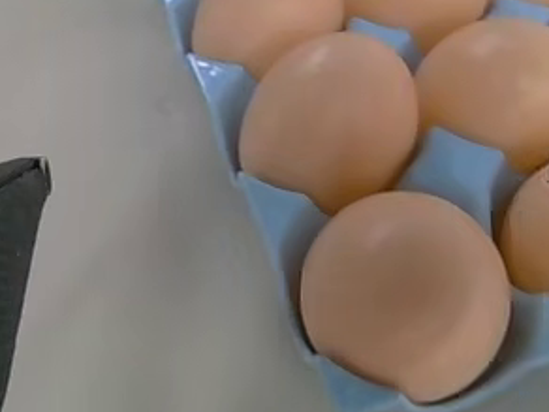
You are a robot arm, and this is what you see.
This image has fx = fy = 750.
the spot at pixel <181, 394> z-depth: 16 cm
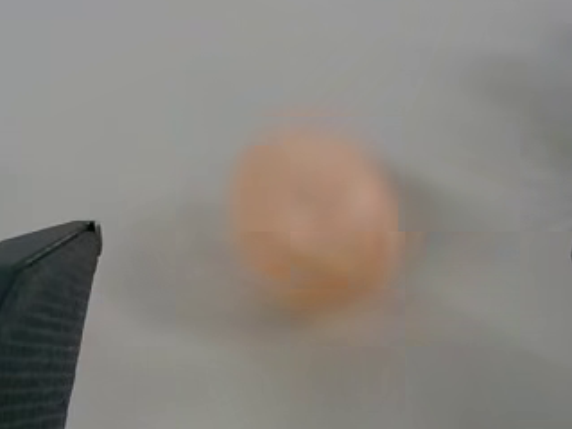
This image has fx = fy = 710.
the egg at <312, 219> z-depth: 16 cm
